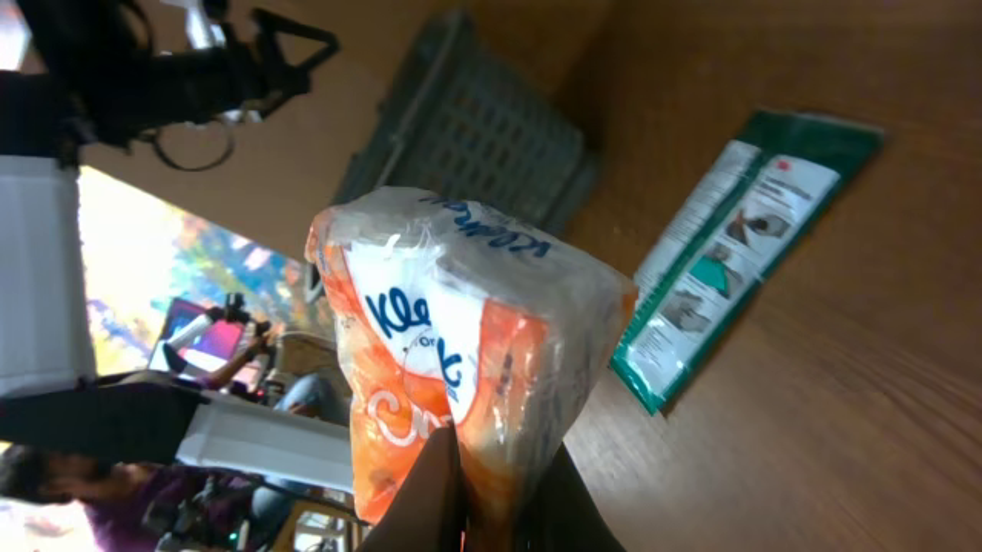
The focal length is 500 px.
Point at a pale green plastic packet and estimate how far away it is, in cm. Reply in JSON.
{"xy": [795, 154], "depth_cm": 45.7}
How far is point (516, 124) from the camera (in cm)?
65.2
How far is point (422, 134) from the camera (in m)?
0.614
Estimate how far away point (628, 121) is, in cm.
72.3
